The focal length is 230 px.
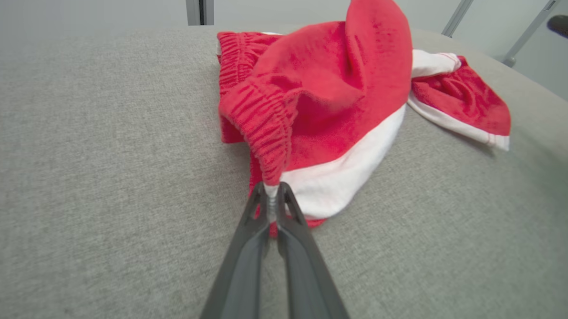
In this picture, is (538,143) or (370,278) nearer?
(370,278)

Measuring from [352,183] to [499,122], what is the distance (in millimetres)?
168

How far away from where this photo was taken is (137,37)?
0.247m

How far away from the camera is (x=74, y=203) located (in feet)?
0.344

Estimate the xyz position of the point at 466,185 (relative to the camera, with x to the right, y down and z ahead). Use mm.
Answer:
(137, 20, 174)

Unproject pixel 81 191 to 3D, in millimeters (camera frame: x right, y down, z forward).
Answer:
(-100, 15, 109)

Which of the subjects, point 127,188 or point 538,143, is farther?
point 538,143

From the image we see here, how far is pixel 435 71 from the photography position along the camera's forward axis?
22.1 cm

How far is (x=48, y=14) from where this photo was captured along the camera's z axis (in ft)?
1.446

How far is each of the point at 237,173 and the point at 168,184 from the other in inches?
1.47

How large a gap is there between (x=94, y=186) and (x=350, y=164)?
0.445 feet

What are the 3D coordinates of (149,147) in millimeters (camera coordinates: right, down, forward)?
(-79, -7, 135)

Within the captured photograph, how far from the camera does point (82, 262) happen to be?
90 mm

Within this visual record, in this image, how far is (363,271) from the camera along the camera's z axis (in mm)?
116

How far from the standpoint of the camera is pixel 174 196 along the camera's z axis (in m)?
0.118

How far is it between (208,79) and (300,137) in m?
0.110

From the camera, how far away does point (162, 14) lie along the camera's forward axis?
0.542 metres

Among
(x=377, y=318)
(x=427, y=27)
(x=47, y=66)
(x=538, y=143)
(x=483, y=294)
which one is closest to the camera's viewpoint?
(x=377, y=318)

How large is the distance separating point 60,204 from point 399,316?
0.555 ft

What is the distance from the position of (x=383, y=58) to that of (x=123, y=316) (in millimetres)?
212

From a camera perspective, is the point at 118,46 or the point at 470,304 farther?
the point at 118,46

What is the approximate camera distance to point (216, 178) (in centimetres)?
13.0

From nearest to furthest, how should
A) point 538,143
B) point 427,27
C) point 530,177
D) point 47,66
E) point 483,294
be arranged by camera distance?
point 483,294 < point 47,66 < point 530,177 < point 538,143 < point 427,27
